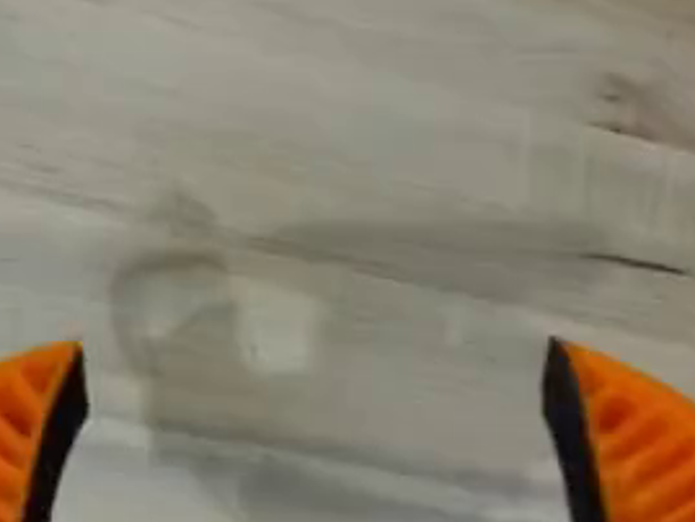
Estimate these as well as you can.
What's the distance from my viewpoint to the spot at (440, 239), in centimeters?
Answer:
About 44.8 centimeters.
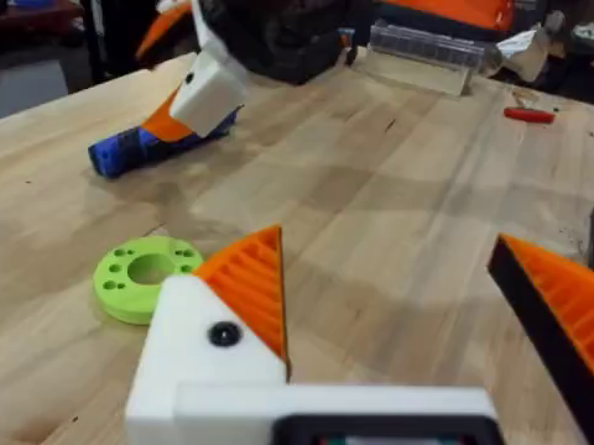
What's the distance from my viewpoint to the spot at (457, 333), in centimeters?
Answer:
About 37.6 centimeters.
